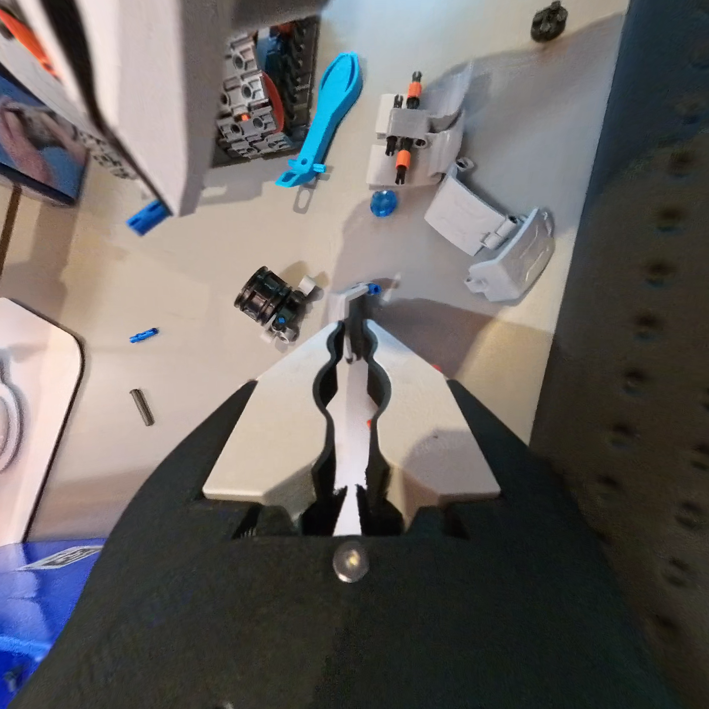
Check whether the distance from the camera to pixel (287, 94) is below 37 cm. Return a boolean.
true
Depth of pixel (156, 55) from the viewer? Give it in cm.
5.1 cm
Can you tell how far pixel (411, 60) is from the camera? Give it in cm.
18.0 cm
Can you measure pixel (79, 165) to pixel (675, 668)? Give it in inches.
19.4 in
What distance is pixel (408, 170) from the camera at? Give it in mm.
173 mm
